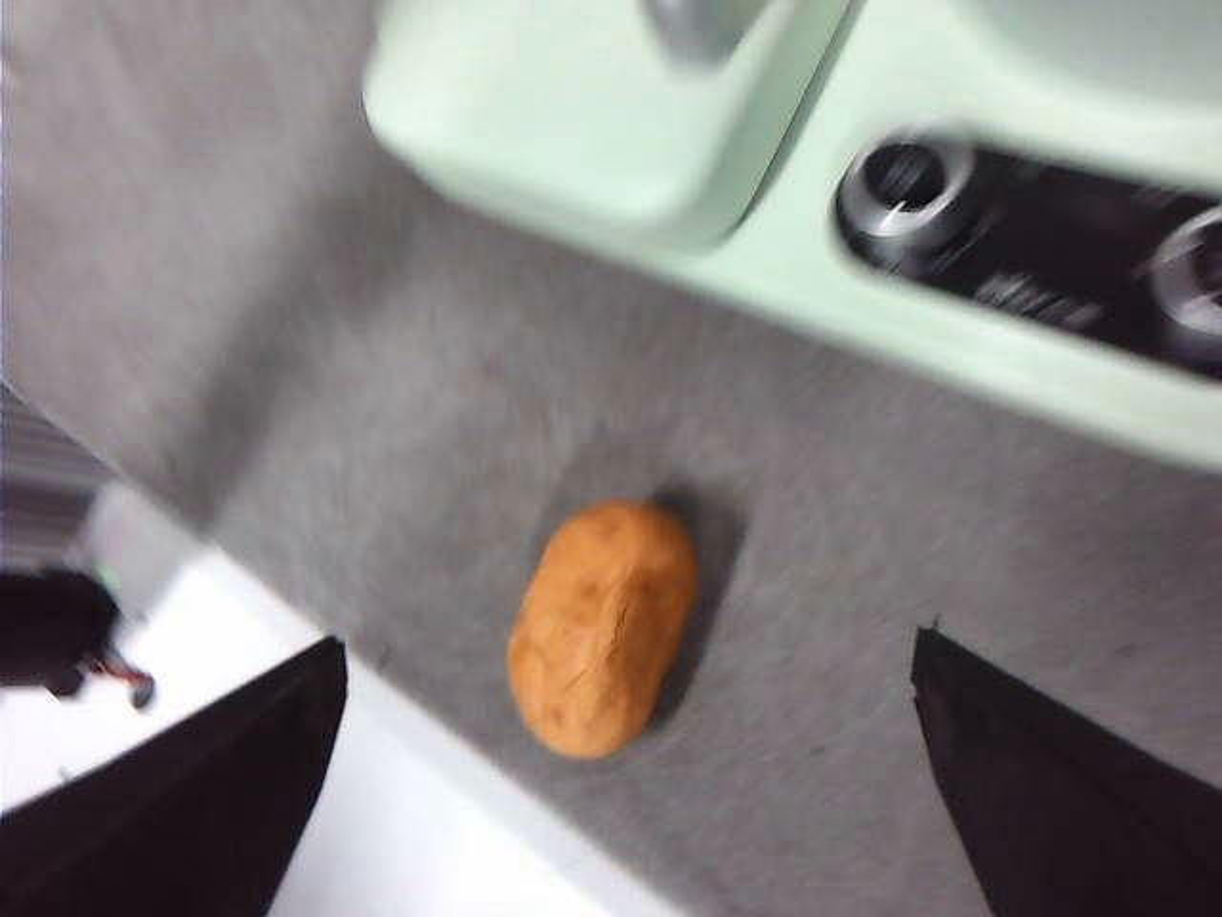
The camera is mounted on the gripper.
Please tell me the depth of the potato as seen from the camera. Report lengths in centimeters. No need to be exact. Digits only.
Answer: 29
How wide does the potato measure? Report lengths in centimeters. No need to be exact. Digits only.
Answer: 6
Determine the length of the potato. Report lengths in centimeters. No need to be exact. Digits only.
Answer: 9
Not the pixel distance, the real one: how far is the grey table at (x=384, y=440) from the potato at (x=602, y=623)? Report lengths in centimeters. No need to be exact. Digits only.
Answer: 17
